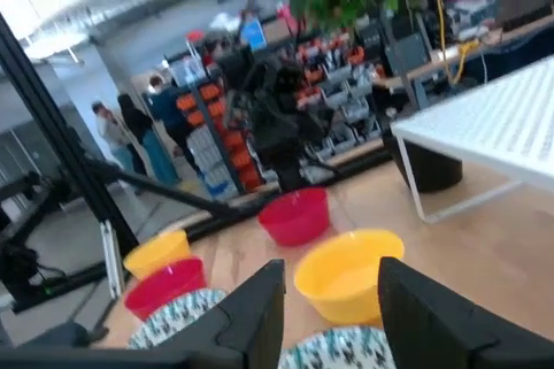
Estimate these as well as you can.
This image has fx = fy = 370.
[request] Does the patterned mini bowl located at 177,315 sit on the left-hand side of the gripper in this picture?
[reply] yes
[request] How much does the wrist need to advance for the fingertips to be even with the patterned mini bowl located at 177,315 (centimeters)? Round it. Say it as you would aloud.
[reply] twenty-seven centimetres
[request] To point directly at the patterned mini bowl located at 177,315, which way does the arm need to shift in the wrist camera view, upward or downward?
[reply] down
